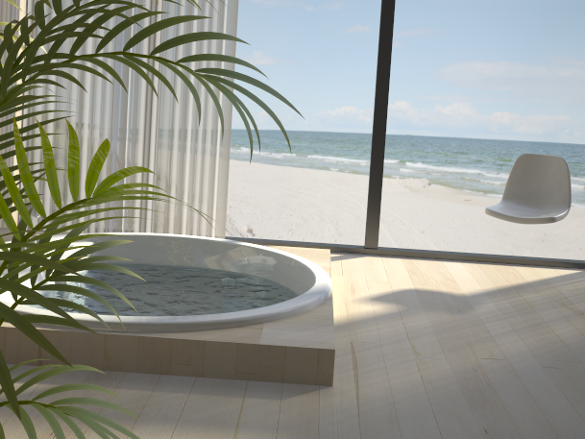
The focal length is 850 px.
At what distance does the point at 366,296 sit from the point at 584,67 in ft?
38.3

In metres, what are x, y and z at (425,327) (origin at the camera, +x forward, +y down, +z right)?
(3.61, 0.45, 0.56)

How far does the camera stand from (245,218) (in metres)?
15.3

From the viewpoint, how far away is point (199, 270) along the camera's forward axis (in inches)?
168

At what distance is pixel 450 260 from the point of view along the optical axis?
498 centimetres

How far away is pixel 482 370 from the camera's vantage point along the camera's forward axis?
10.2 feet

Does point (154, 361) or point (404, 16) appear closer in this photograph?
point (154, 361)

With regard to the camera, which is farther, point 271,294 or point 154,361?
point 271,294

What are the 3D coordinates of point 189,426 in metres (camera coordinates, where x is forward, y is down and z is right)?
(2.48, 0.58, -0.29)

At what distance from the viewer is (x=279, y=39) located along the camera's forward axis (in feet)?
48.5

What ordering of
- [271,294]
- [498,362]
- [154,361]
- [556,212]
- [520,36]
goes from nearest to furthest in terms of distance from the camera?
[154,361] < [498,362] < [271,294] < [556,212] < [520,36]

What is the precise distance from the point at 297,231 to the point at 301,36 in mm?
3491

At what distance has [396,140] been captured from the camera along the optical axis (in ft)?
49.5

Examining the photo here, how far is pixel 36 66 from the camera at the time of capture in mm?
1245

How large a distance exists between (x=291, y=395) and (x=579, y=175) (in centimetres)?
1292

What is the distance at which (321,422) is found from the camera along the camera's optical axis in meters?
2.57

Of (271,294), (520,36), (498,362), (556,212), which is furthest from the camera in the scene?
(520,36)

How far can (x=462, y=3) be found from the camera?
1459cm

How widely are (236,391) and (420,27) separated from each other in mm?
12842

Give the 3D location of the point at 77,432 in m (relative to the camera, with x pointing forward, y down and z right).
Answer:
(1.23, 0.30, -0.30)

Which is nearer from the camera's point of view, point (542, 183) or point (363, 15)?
point (542, 183)

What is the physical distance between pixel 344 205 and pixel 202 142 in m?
10.6

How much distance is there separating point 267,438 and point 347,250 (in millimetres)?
2628
